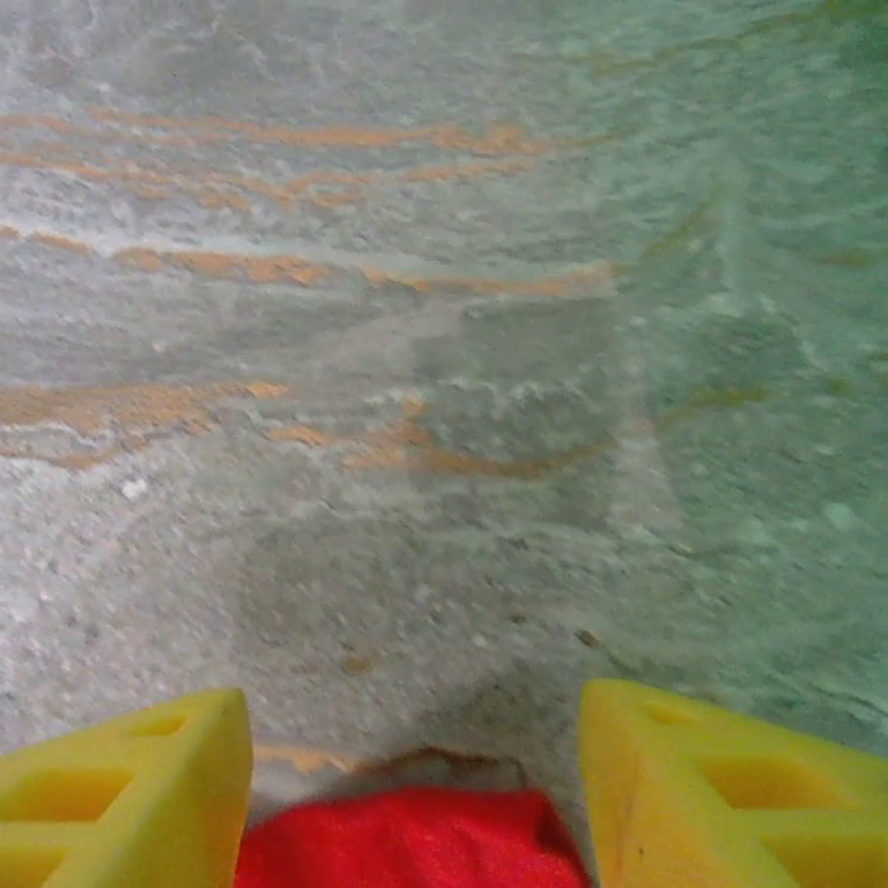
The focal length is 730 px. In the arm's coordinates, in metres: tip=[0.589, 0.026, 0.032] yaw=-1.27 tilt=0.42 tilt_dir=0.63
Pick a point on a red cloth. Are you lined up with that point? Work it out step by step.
Red cloth: at (406, 837)
Spot straight below the gripper: (423, 688)
Gap right in the picture ≈ -0.003 m
Gap up in the picture ≈ -0.019 m
Picture right, in the arm's axes = (cos(yaw), sin(yaw)) = (cos(-1.27), sin(-1.27)) = (0.296, -0.955)
Picture up, in the arm's axes = (-sin(yaw), cos(yaw)) = (0.955, 0.296)
Move = gap right × picture right + gap up × picture up = -0.003 × (0.296, -0.955) + (-0.019) × (0.955, 0.296) = (-0.019, -0.003) m
Target = tip + move = (0.589, 0.026) + (-0.019, -0.003) = (0.570, 0.023) m
Distance to move = √((-0.019)² + (-0.003)²) = 0.019 m
Lined up (within 0.02 m)? 0.019 < 0.02, so yes
